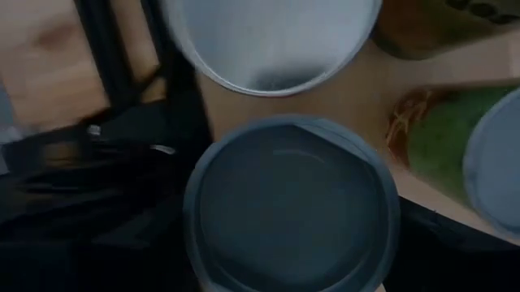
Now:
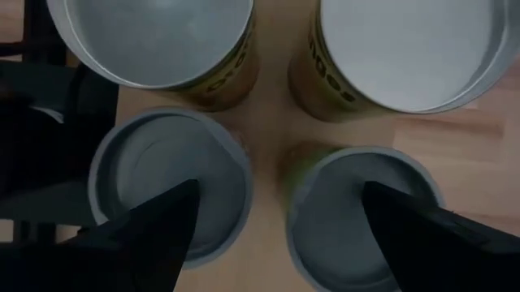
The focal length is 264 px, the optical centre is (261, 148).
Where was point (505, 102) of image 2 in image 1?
out of view
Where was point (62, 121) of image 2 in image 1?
[171, 151]
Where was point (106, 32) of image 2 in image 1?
[241, 52]
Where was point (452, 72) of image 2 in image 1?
out of view
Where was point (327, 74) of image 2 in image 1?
[474, 3]
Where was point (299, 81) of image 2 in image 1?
[397, 27]
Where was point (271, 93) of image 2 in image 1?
hidden
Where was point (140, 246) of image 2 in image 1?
on the gripper
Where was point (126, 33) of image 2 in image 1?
[260, 45]
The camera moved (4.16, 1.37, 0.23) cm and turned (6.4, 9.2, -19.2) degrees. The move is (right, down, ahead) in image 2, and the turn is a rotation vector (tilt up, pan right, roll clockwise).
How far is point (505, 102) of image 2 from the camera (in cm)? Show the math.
Same point in image 1: out of view, so can't triangulate
Depth ≈ 23.3 cm
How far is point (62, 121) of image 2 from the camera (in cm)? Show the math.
Same point in image 1: (171, 151)
Lens distortion: small
With the camera's turn undone = (171, 151) rotated by (-6.4, -9.2, 19.2) degrees = (120, 142)
Shift in x = 120 - 62 = 58 px
Pixels from centre = 120 - 261 = -141 px
Depth = (focal length × move right - pixels from centre × move ahead) / shift = (264 × 4.16 - (-141) × 0.23) / 58 = (1098.24 - (-32.43)) / 58 = 1130.67 / 58 = 19.5 cm
